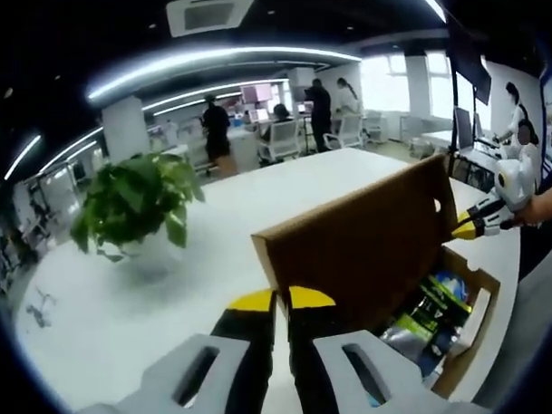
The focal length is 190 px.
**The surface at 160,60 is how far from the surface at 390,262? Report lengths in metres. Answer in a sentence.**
The distance from the surface at 390,262 to the surface at 160,60 is 4.34 m.

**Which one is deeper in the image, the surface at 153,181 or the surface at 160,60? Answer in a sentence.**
Comparing how far the surface at 160,60 and the surface at 153,181 are from the camera, the farther is the surface at 160,60.

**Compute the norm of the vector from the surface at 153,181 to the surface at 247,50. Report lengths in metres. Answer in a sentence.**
A string stretched from the surface at 153,181 to the surface at 247,50 would measure 4.35 m.

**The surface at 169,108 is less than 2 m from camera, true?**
nope

